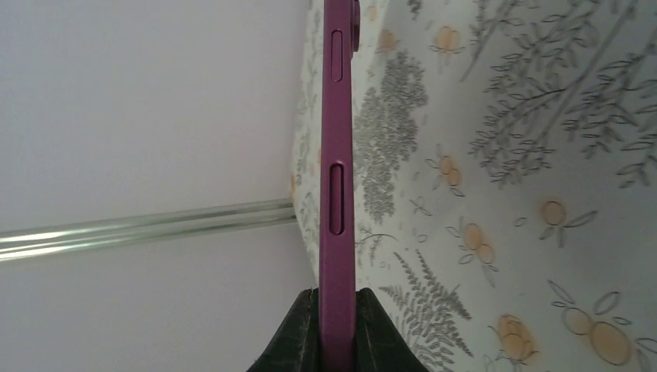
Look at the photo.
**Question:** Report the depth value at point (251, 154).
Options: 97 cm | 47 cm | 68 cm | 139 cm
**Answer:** 47 cm

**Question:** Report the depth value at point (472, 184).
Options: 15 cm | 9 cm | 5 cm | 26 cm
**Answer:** 15 cm

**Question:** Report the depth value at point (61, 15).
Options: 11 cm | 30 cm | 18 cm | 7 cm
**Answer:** 30 cm

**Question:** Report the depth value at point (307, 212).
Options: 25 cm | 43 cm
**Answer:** 43 cm

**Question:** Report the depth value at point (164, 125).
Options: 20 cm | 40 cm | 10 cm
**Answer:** 40 cm

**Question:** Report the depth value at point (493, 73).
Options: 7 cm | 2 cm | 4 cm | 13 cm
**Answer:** 13 cm

